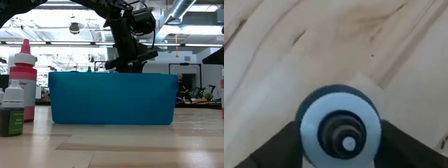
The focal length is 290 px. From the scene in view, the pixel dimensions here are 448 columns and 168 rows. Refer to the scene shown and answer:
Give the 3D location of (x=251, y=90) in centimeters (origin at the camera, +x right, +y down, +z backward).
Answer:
(-5.6, 0.4, -18.6)

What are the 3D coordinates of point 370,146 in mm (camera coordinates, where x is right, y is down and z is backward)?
(11, 21, -95)

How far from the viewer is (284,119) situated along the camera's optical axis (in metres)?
0.186

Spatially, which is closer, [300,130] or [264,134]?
[300,130]

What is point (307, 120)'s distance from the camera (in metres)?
0.095

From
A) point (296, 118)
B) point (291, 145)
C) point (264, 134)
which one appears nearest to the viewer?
point (291, 145)

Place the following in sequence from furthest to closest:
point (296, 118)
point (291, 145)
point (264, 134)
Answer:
point (264, 134) > point (296, 118) > point (291, 145)

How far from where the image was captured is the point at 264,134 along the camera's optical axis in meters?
0.184

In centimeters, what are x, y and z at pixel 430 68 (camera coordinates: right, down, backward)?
(6.2, -1.0, -19.3)

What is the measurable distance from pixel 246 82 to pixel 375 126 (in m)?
0.117

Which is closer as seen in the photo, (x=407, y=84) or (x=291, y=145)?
(x=291, y=145)

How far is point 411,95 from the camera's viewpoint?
0.628 feet

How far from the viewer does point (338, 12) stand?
19.3 cm

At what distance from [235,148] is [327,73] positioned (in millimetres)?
78

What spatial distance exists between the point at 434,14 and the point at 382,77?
0.056 m

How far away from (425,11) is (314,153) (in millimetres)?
141

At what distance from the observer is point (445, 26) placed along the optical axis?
0.643 feet

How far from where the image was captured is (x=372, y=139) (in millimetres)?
95

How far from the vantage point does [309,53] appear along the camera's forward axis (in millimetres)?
190

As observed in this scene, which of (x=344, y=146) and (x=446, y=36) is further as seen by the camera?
(x=446, y=36)

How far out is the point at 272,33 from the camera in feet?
0.621

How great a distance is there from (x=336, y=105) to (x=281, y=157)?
0.094 ft

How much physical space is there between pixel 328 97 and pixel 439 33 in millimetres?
128
